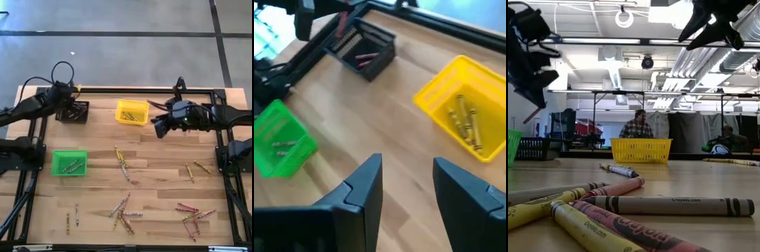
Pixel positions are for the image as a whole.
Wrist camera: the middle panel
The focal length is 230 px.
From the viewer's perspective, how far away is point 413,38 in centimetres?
51.0

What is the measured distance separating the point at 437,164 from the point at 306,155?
0.408 metres

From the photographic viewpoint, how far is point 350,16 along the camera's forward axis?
633 millimetres

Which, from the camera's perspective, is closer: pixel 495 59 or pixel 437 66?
pixel 495 59

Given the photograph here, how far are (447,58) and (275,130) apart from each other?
1.355 feet

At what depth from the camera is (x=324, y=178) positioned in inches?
16.99

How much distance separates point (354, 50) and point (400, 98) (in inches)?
8.38

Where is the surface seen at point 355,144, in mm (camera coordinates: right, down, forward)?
(-47, 36, 440)

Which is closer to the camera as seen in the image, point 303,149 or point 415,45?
point 303,149

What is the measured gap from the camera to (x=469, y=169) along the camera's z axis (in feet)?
1.092

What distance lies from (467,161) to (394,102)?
18.2cm

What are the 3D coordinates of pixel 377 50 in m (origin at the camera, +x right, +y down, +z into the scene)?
(-0.005, -0.179, 0.537)

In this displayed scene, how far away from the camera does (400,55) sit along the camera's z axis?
19.77 inches

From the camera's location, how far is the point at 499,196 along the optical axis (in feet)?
0.217

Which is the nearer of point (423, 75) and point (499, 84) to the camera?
point (499, 84)

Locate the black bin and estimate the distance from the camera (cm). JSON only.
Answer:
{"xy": [374, 43], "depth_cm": 54.8}

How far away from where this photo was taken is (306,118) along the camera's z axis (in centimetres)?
53.1

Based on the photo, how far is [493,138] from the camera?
0.335 m
